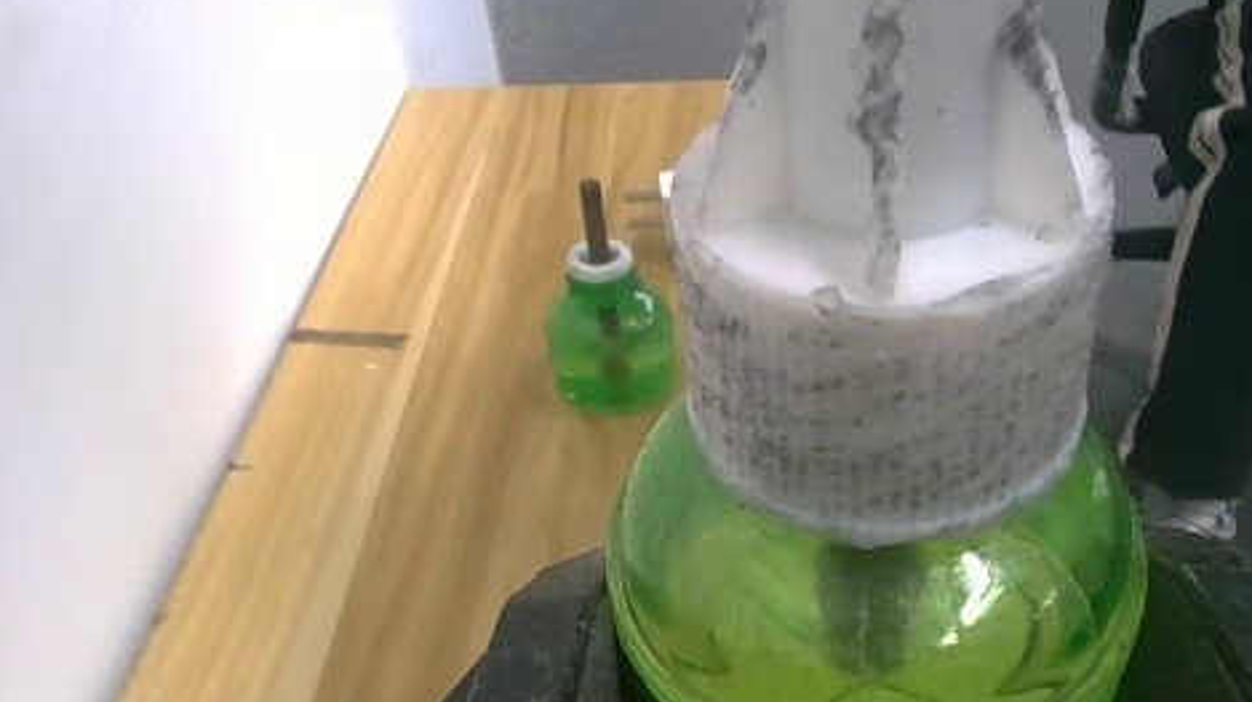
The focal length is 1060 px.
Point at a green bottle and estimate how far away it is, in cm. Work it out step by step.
Location: (868, 697)
Edges: (622, 642), (1120, 674)
Apparent size = sqrt((1120 - 622)^2 + (674 - 642)^2) = 499 px
Physical size ≈ 3.5 cm
Depth = focal length * physical size / apparent size = 1060 * 3.5 / 499 = 7.4 cm
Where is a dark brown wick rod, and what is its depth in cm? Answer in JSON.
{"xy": [601, 254], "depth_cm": 34.6}
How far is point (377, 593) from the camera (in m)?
0.314
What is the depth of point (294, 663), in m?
0.295
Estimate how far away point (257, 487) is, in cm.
34.5
